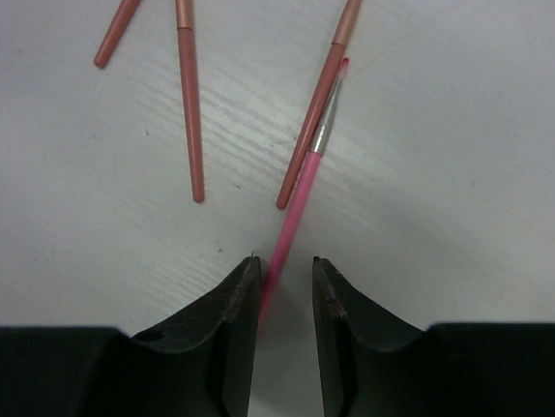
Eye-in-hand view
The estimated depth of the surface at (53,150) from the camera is 15 centimetres.
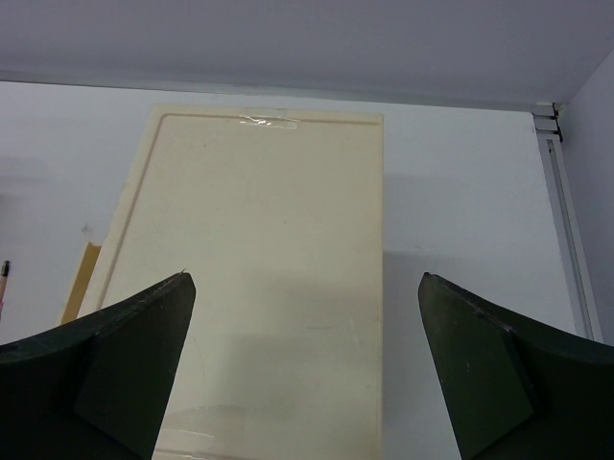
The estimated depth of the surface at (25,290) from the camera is 47 centimetres.
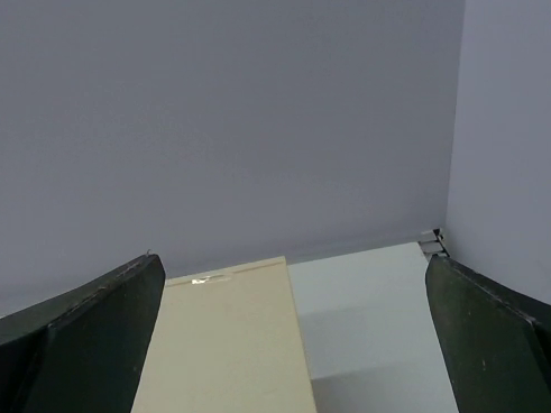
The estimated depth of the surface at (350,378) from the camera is 61 centimetres.
